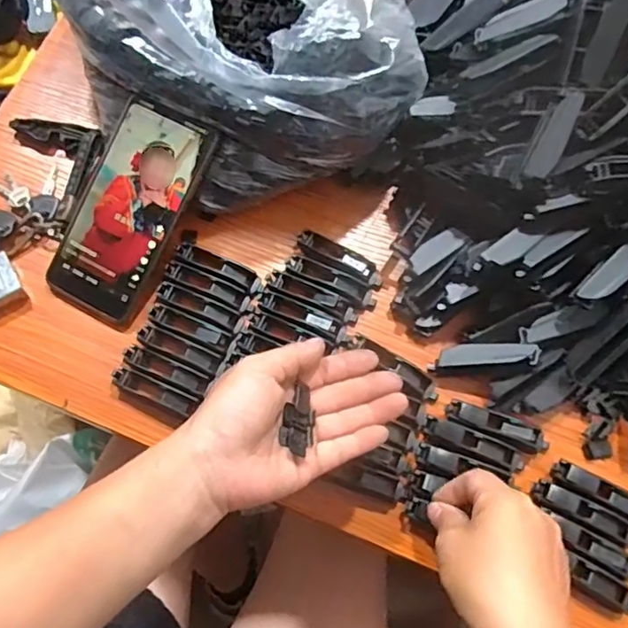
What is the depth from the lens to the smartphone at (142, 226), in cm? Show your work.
Opposite edges: (173, 114), (84, 312)
Real span across the line of sight: about 16.8 cm
Span in the image = sqrt((173 - 84)^2 + (312 - 114)^2) = 217 px
Focal length: about 580 px
Depth = focal length * real span / span in the image = 580 * 16.8 / 217 = 44.9 cm
